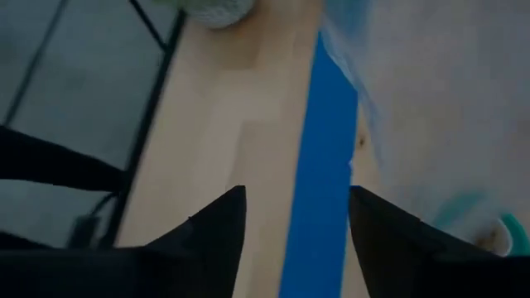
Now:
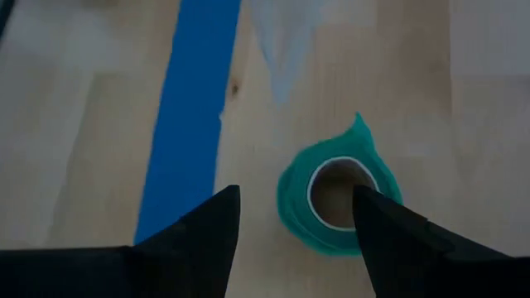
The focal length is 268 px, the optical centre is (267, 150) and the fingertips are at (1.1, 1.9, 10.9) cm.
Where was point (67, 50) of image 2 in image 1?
[217, 103]
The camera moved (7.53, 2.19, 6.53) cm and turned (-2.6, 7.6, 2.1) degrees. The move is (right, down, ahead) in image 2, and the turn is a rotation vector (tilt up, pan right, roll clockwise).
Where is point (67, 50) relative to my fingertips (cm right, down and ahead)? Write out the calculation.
In image 1: (217, 103)
Lens distortion: small
Corrected for the turn = (217, 103) rotated by (2.6, -7.6, -2.1) degrees = (176, 91)
Disparity in x = 176 - 67 = 109 px
Pixels from centre = 176 - 267 = -91 px
Depth = (focal length * move right - pixels from centre * move ahead) / disparity = (268 * 7.53 - (-91) * 6.53) / 109 = (2018.04 - (-594.23)) / 109 = 2612.27 / 109 = 24.0 cm
Right of the camera ≈ -18.2 cm
Down from the camera ≈ -9.1 cm
Offset = (right, down, depth) - fingertips = (-18.2, -9.1, 24.0) - (1.1, 1.9, 10.9) = (-19.3, -11.0, 13.1) cm
Between the fingers? no
